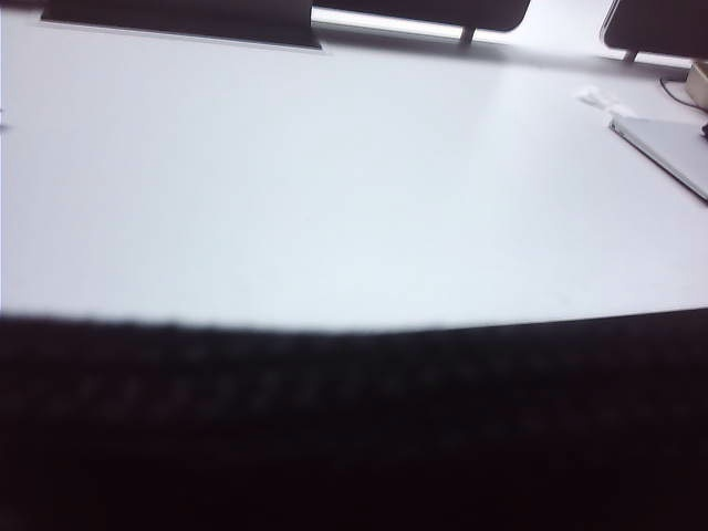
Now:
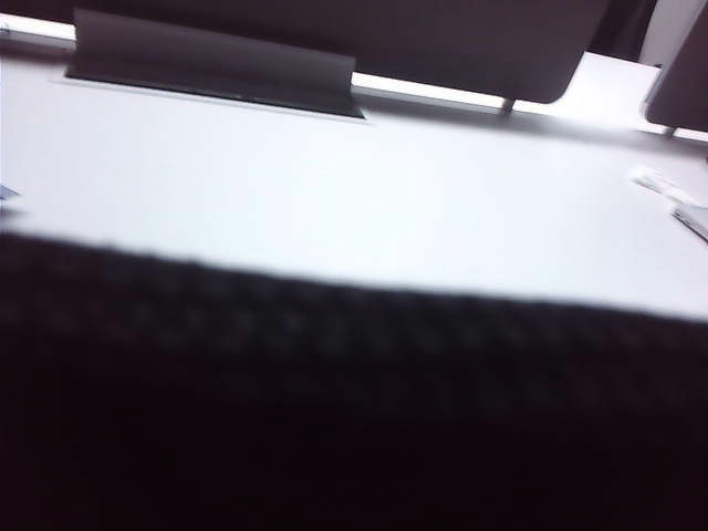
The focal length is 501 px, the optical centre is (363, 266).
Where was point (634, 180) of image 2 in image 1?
[580, 99]
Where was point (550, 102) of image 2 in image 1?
[508, 30]
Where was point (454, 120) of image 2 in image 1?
[412, 49]
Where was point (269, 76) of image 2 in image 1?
[233, 13]
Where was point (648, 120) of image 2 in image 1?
[606, 44]
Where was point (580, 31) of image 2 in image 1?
out of view
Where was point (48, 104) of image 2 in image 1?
[30, 43]
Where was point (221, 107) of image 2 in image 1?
[187, 42]
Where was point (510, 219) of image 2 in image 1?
[449, 131]
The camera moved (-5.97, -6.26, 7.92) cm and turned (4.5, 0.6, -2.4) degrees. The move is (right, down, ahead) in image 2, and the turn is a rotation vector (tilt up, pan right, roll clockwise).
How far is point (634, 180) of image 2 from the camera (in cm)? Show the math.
Same point in image 1: (580, 99)
Lens distortion: small
Corrected for the turn = (580, 99) rotated by (-4.5, -0.6, 2.4) degrees = (575, 151)
Disparity in x = 575 - 634 = -59 px
Pixels from centre = 575 - 363 = 212 px
Depth = (focal length × move right - pixels from centre × move ahead) / disparity = (501 × (-5.97) - 212 × 7.92) / (-59) = (-2990.97 - 1679.04) / (-59) = -4670.01 / (-59) = 79.2 cm
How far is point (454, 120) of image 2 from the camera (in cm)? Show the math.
Same point in image 1: (412, 49)
Lens distortion: small
Corrected for the turn = (412, 49) rotated by (-4.5, -0.6, 2.4) degrees = (413, 97)
Disparity in x = 413 - 454 = -41 px
Pixels from centre = 413 - 363 = 50 px
Depth = (focal length × move right - pixels from centre × move ahead) / disparity = (501 × (-5.97) - 50 × 7.92) / (-41) = (-2990.97 - 396) / (-41) = -3386.97 / (-41) = 82.6 cm
